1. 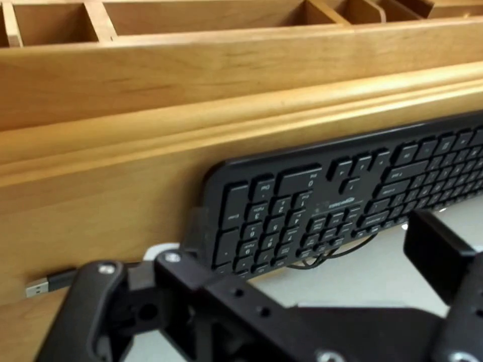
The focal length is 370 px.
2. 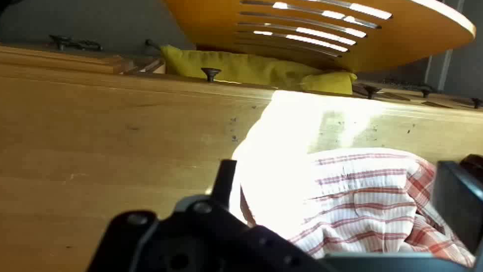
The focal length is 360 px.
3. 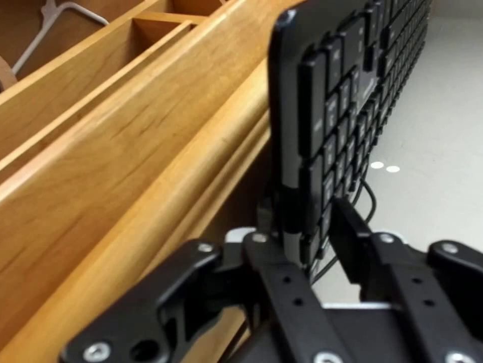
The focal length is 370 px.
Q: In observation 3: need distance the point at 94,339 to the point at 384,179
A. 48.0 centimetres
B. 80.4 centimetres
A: A
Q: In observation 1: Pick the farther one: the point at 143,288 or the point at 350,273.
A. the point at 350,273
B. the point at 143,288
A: A
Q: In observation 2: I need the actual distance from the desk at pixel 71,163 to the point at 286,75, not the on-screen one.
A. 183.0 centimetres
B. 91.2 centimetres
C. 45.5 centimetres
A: C
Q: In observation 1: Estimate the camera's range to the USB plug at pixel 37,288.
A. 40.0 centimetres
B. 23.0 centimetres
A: B
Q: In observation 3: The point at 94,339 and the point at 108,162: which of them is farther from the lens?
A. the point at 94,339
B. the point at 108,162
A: B
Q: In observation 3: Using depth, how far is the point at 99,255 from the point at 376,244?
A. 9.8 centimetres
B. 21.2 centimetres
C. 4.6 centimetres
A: A
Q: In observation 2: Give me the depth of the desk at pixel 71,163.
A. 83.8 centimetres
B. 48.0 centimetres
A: B
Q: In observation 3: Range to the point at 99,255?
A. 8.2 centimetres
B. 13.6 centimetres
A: B
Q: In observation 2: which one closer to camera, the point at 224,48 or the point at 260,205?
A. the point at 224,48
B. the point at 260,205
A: B
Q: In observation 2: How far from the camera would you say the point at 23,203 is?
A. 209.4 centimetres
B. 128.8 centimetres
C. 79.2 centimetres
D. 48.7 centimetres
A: D
